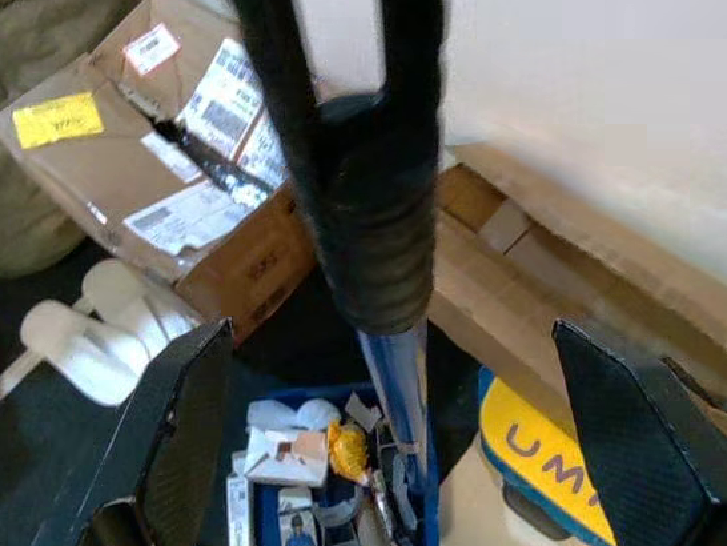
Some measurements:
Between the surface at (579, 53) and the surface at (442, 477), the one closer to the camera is the surface at (579, 53).
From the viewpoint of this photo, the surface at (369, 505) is 70.3 cm away.
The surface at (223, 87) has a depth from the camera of 72.0 cm.
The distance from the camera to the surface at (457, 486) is 75.1 cm.
